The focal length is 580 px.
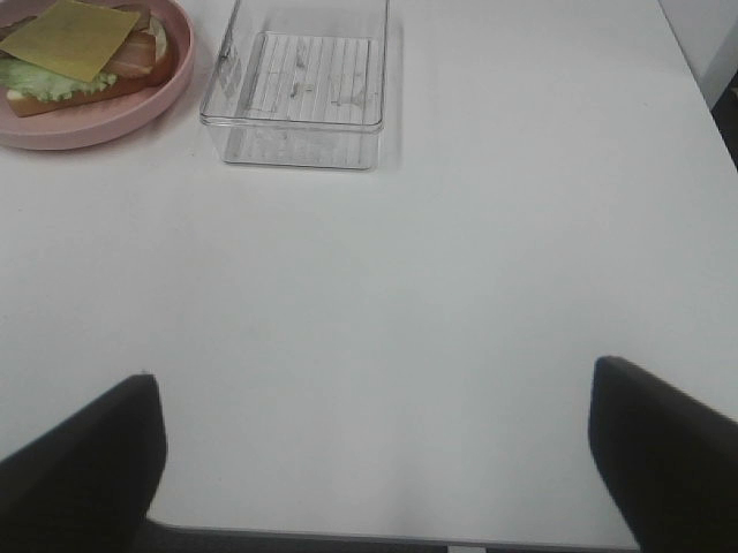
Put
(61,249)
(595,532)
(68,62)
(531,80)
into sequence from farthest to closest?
1. (531,80)
2. (68,62)
3. (61,249)
4. (595,532)

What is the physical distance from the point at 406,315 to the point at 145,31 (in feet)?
1.11

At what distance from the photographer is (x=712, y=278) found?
15.60 inches

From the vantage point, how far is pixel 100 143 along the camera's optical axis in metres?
0.46

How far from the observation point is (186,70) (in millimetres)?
479

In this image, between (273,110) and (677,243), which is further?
(273,110)

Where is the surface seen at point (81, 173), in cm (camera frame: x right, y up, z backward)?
(-21.7, 6.3, -44.0)

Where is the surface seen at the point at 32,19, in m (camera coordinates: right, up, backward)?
(-0.292, 0.206, -0.505)

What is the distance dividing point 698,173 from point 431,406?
29.0 cm

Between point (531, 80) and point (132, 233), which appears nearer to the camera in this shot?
point (132, 233)

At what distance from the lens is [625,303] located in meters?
0.38

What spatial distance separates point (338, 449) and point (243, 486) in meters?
0.05

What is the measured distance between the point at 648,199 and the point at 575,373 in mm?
164

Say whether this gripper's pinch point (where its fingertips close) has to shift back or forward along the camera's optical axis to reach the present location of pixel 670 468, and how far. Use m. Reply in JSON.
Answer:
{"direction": "back", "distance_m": 0.027}

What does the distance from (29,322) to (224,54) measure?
23.9 centimetres

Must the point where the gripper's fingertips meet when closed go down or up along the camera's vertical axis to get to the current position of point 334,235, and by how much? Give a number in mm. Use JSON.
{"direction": "up", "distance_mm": 46}

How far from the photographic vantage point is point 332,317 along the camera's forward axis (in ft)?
1.22

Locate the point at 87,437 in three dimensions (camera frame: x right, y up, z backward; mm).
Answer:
(-44, -28, -91)

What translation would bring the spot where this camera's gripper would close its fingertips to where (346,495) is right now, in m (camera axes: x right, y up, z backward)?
(-0.012, -0.097, -0.190)

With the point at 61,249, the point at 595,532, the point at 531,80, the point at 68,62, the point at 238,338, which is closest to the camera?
the point at 595,532

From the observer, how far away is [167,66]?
19.56 inches

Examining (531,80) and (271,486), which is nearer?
(271,486)

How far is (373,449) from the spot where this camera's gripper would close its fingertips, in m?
0.22

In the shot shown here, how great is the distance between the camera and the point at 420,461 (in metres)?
0.32

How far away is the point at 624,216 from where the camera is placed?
1.398 ft

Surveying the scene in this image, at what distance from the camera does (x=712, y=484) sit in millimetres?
83

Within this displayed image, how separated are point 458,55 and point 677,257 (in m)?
0.26
